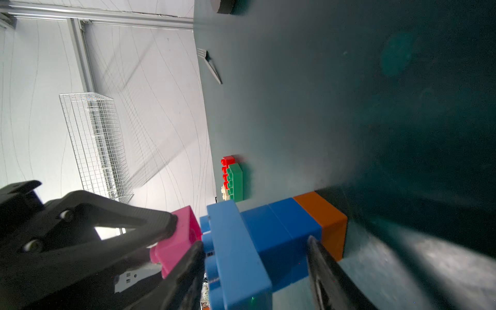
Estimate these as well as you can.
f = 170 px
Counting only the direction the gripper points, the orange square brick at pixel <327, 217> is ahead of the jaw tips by 1.4cm.
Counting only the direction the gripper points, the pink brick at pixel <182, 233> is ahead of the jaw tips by 1.0cm.
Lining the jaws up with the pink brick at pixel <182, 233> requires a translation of 4.0cm to the left and 0.2cm up.
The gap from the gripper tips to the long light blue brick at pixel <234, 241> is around 1.8cm.
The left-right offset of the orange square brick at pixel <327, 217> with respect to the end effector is 4.6cm to the right.
